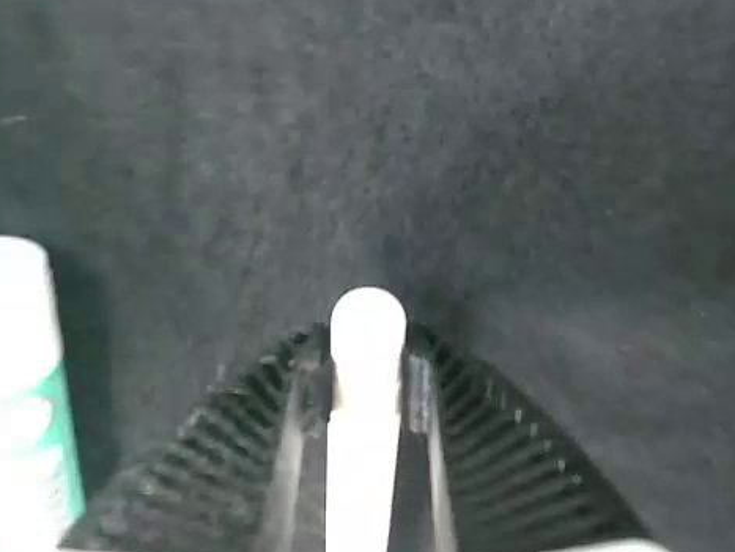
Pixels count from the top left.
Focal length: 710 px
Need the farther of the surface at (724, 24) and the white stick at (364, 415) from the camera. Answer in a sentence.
The white stick at (364, 415) is further.
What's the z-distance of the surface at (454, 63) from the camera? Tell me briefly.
Somewhere near 11.1cm.
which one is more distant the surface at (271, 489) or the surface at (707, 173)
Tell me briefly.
The surface at (707, 173).
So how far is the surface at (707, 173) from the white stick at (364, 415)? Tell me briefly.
Just about 7.2cm.
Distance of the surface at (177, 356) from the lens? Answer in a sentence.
That's 14.7cm.
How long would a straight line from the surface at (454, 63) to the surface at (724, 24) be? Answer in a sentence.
It's about 4.1cm.
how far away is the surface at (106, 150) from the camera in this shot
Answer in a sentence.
It's 12.5cm away.
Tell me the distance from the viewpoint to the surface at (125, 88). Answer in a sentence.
The depth is 11.9cm.
